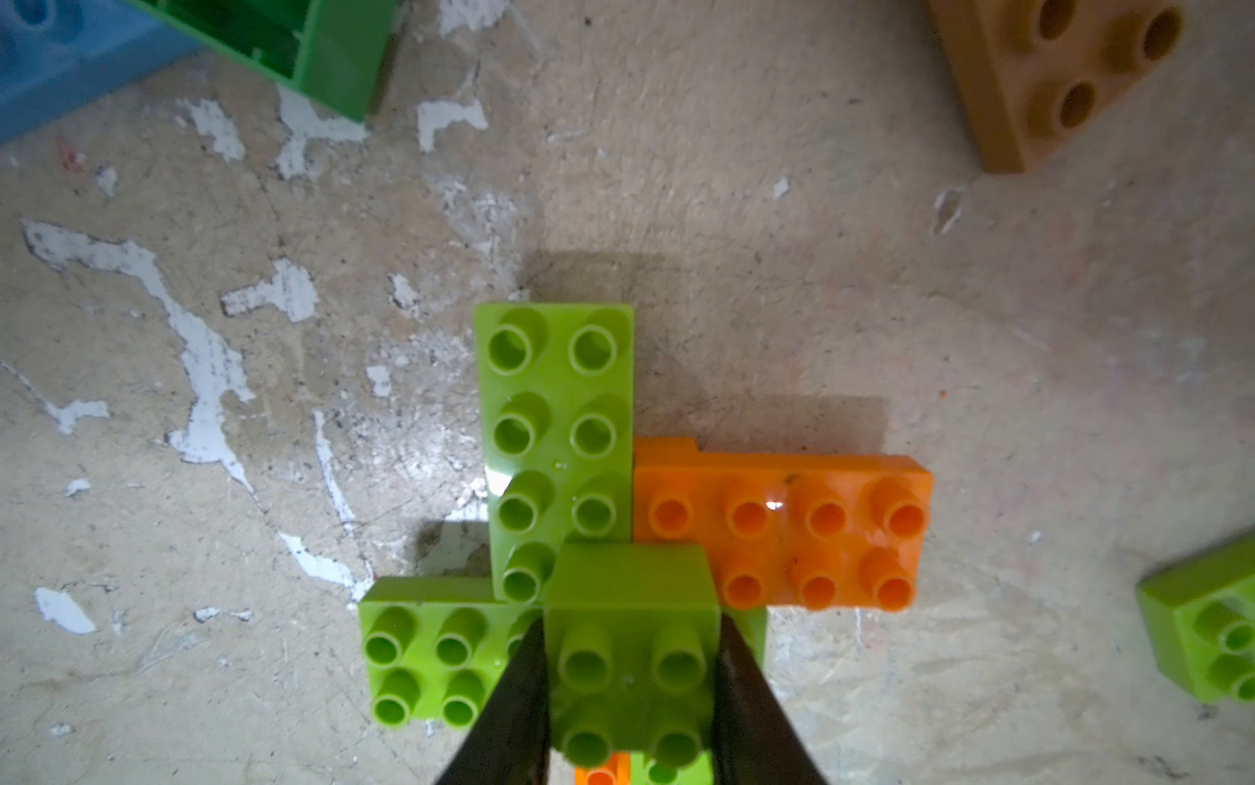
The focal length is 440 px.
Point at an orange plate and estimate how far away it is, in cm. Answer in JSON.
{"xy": [808, 530], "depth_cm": 9.2}
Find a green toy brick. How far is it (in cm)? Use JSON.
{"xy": [555, 352], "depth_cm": 8.7}
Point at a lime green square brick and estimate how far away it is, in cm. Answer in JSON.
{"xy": [442, 636], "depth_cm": 10.0}
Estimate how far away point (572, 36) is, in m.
0.093
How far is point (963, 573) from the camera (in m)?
0.120
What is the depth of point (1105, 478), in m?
0.113
